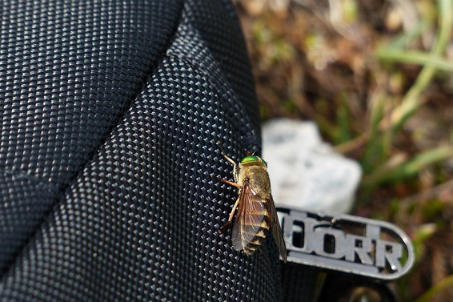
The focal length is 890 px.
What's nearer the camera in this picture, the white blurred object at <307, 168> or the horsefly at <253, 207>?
the horsefly
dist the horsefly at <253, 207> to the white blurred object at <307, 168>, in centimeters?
8.1 cm
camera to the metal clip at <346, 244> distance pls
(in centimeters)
15.8 cm
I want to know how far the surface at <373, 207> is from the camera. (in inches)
10.0 in
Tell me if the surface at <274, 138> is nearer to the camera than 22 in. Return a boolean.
true
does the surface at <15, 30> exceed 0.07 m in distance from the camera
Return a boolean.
true
